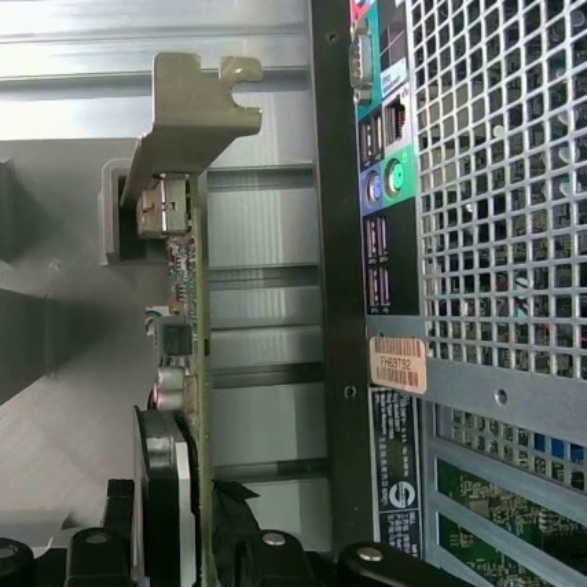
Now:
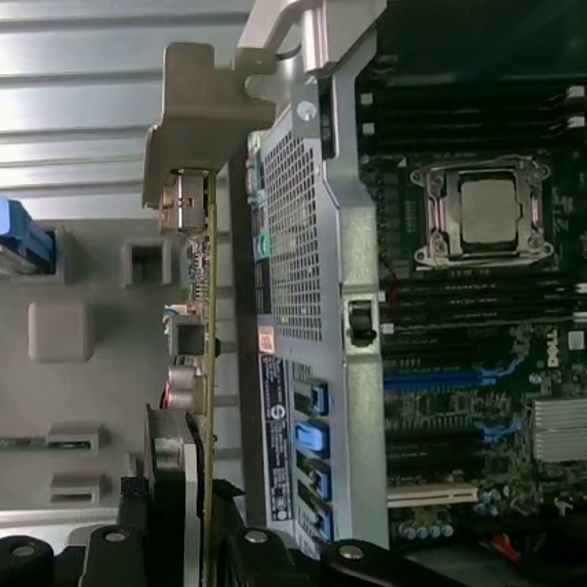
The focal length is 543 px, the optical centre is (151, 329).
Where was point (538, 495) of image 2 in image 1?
out of view
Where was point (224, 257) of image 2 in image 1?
[291, 213]
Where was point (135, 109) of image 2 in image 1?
out of view
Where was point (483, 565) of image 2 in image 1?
out of view
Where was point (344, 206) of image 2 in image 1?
out of view
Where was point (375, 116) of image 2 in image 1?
out of view
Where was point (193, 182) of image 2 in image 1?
moved
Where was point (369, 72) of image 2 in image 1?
out of view
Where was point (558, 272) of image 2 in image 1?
out of view
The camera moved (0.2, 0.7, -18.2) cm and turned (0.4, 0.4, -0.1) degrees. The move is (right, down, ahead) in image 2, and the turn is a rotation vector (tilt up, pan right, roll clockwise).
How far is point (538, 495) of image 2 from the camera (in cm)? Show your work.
Same point in image 1: out of view, so can't triangulate
Estimated depth ≈ 39.1 cm
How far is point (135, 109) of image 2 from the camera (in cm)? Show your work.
Same point in image 1: out of view, so can't triangulate
Estimated depth ≈ 39.4 cm
